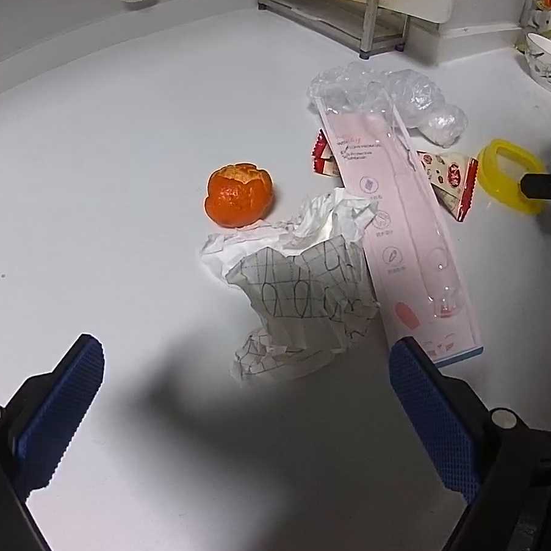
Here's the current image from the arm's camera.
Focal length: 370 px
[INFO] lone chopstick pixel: not visible
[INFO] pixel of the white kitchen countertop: (3, 193)
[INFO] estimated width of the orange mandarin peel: 4 centimeters
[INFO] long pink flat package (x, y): (400, 230)
